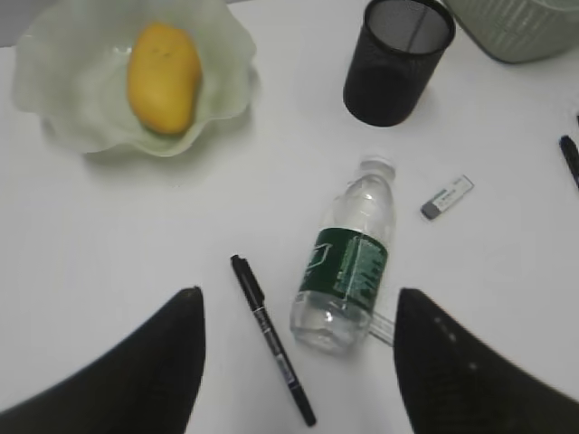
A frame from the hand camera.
Prompt: Coming at the mango from the same side as the bottle at (335,302): is that the right or left in the camera image?
Response: right

Prompt: A vertical line starts at the photo's centre and slides sideways. To reach a side edge without ever crossing the mango, which way should it slide, right or left?
Response: right

Prompt: Working up from the photo's lower edge, would the mango be met later than the bottle at (335,302)?
Response: yes

Prompt: Reading the photo row by row from the bottom, which of the mango or the bottle at (335,302) would you reach first?
Response: the bottle

